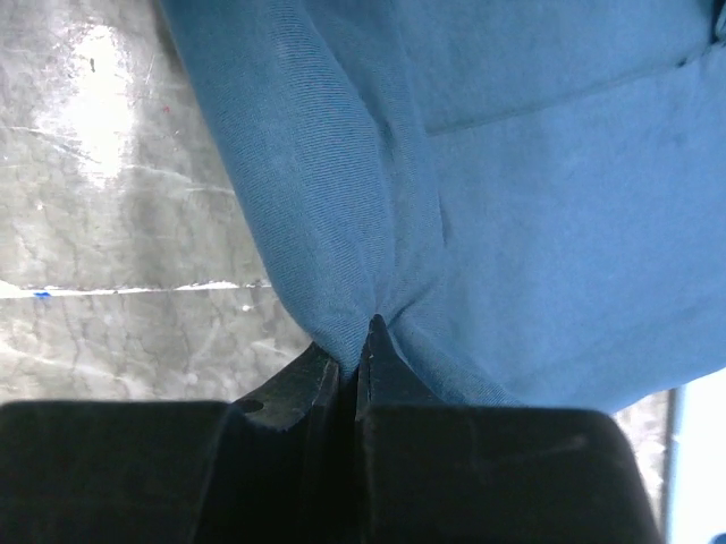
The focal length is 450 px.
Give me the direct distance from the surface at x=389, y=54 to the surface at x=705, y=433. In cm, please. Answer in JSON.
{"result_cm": 24.3}
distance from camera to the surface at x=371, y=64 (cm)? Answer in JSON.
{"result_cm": 14.7}
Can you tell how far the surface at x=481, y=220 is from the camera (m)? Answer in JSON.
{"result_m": 0.176}
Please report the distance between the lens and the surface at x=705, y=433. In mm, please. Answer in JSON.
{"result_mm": 230}
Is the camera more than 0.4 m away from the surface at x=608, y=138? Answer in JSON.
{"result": false}
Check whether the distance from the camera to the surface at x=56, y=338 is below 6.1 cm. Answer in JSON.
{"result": false}
